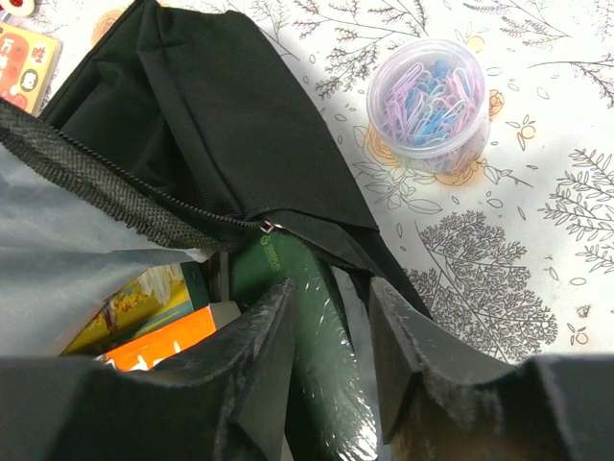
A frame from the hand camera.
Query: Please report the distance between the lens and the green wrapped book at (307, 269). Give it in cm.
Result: 21.9 cm
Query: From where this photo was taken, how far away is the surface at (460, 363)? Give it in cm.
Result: 7.2 cm
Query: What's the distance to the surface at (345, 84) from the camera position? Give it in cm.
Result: 27.6 cm
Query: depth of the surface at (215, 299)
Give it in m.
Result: 0.239 m
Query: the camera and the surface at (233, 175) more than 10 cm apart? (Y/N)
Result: Y
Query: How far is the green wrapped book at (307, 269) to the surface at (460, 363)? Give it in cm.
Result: 15.0 cm
